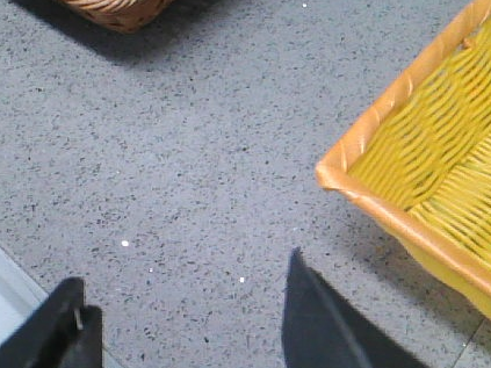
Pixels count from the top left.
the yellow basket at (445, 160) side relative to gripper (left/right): right
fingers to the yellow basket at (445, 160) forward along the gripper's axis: 0.209 m
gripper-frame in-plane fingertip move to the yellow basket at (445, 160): right by 0.148 m, down by 0.045 m
